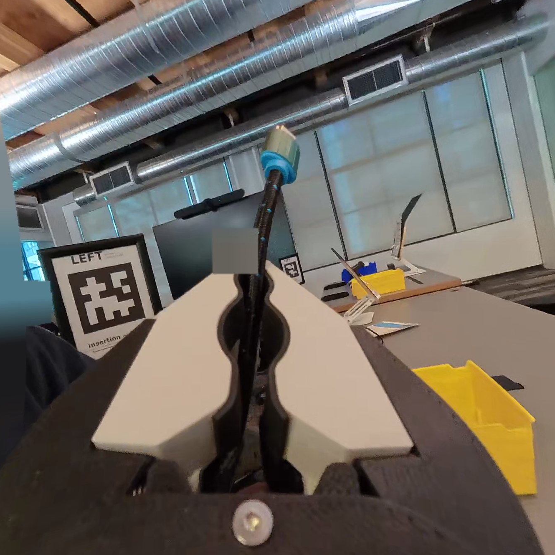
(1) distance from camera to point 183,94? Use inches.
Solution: Roughly 127.0in from the viewpoint.
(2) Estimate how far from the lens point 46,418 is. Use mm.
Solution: Depth: 63mm.
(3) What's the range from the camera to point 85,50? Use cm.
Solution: Its depth is about 248.3cm.
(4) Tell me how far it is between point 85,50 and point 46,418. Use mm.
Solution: Approximately 3290mm.
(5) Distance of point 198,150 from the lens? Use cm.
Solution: Estimated at 466.6cm.
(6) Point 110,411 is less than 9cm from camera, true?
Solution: yep
